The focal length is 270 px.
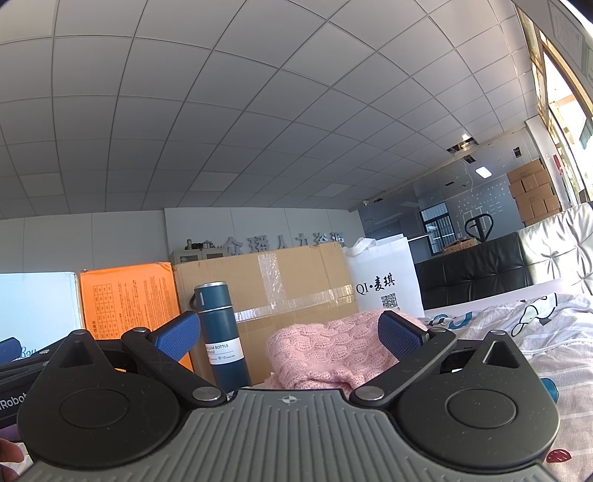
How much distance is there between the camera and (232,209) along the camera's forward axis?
4.554 meters

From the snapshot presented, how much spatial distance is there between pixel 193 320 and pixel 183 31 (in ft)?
6.378

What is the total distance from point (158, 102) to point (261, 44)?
956 millimetres

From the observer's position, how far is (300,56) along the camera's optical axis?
5.808ft

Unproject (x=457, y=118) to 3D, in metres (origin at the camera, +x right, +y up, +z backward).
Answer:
(2.287, 1.717, -2.919)

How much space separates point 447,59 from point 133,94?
2.775 metres

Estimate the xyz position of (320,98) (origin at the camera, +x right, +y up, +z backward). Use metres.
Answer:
(0.310, 1.401, -2.345)

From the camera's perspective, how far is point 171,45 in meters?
1.370

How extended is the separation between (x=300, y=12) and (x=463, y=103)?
2.436 meters

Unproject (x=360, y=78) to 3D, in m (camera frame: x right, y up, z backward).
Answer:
(0.663, 1.522, -2.113)

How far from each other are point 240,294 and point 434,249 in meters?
6.101

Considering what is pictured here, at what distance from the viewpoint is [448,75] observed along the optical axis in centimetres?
206.9

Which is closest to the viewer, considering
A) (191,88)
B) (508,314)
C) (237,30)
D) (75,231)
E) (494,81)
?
(508,314)

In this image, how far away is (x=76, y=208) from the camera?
9.825ft

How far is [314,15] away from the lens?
137.5cm

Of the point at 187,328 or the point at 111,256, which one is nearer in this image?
the point at 187,328

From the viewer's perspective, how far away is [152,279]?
0.478 m

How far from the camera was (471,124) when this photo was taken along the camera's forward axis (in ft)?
10.081

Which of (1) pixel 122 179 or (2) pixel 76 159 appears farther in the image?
(1) pixel 122 179

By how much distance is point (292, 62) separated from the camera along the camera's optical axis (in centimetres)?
182.6

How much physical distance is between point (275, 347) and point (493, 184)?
6466 mm

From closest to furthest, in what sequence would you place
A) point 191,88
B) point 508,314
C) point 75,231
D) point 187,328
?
1. point 187,328
2. point 508,314
3. point 191,88
4. point 75,231

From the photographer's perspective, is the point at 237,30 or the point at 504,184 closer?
the point at 237,30
